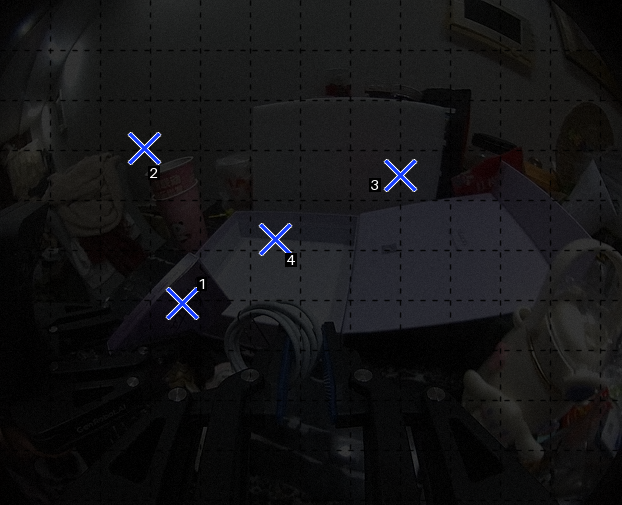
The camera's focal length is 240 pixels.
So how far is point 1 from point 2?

102.7cm

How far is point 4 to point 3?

23.7cm

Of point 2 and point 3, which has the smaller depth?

point 3

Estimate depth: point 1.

14.2cm

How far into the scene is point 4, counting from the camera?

42.4cm

